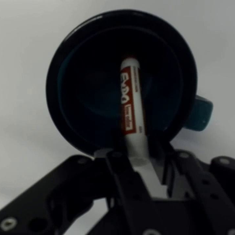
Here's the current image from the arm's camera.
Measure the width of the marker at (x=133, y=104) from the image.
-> 1.5 cm
